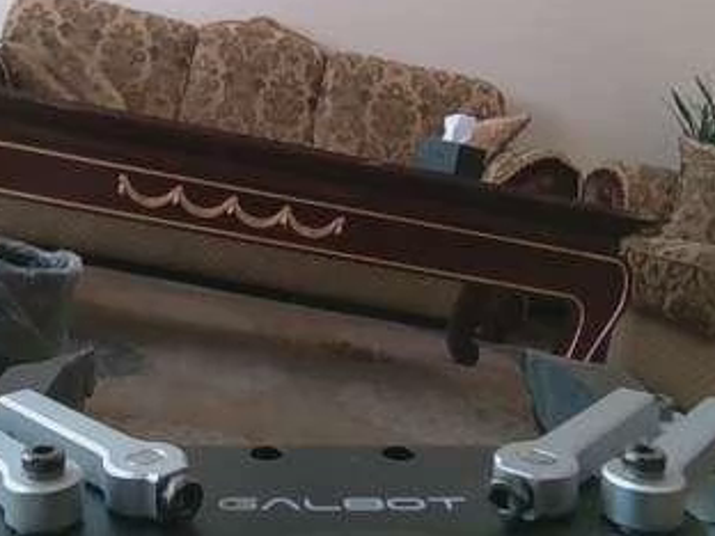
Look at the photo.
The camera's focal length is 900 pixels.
1. Camera distance of the surface at 44,46?
(A) 24.1 feet (B) 9.7 feet (C) 6.1 feet (D) 15.2 feet
(B) 9.7 feet
2. Based on this photo, what's the distance between the surface at 658,363 and the surface at 44,46?
(A) 3.8 feet (B) 7.1 feet
(B) 7.1 feet
3. I want to know how far the surface at 688,349 is from the camera.
(A) 7.9 feet (B) 13.9 feet
(A) 7.9 feet
4. What's the distance from my viewpoint to the surface at 101,285?
(A) 31.6 feet (B) 8.7 feet (C) 16.6 feet
(B) 8.7 feet
5. Find the distance between the surface at 608,3 and the camera.
(A) 13.1 feet (B) 6.6 feet
(A) 13.1 feet
6. camera to the surface at 658,363 distance pls
(A) 4.3 feet (B) 2.3 feet (C) 8.3 feet (D) 1.2 feet
(C) 8.3 feet
